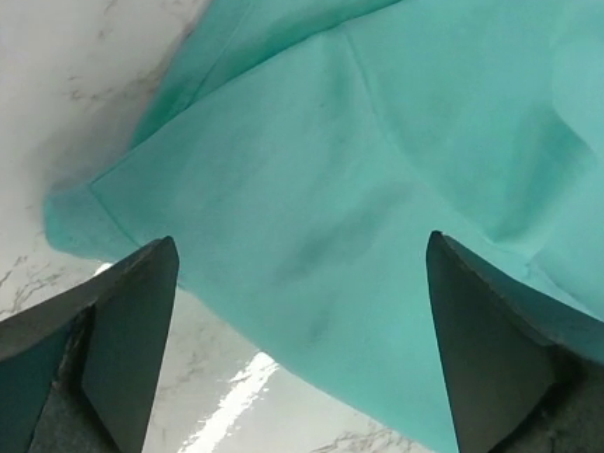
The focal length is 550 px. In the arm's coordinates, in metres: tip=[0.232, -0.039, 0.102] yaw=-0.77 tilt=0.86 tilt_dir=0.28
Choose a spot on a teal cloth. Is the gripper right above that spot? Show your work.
Teal cloth: at (423, 53)
Spot straight below the gripper: (201, 202)
Gap right in the picture ~ 0.115 m
Gap up in the picture ~ 0.060 m
Picture right, in the arm's axes = (cos(yaw), sin(yaw)) = (cos(-0.77), sin(-0.77)) = (0.718, -0.696)
Picture up, in the arm's axes = (-sin(yaw), cos(yaw)) = (0.696, 0.718)
Move = gap right * picture right + gap up * picture up = 0.115 * (0.718, -0.696) + 0.060 * (0.696, 0.718) = (0.124, -0.037) m
Goal = tip + move = (0.232, -0.039) + (0.124, -0.037) = (0.356, -0.076) m
Length of the move = sqrt(0.124**2 + (-0.037)**2) = 0.129 m
Lined up (within 0.02 m)? 0.129 >= 0.02, so no
